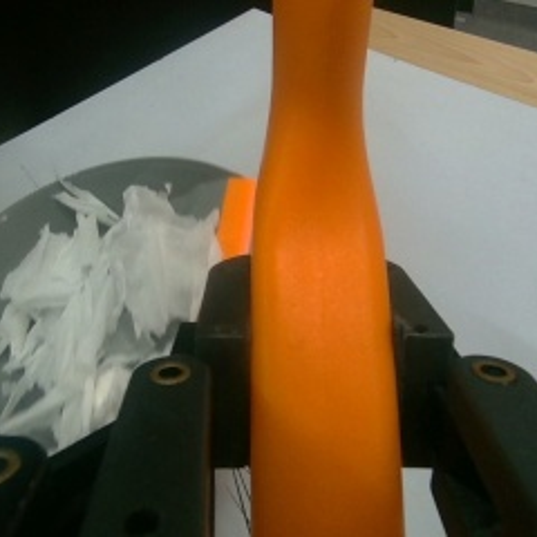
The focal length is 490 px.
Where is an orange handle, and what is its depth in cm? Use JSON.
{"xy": [323, 435], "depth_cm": 7.2}
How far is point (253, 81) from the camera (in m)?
0.421
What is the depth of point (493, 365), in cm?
7.3
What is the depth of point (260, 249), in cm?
8.5
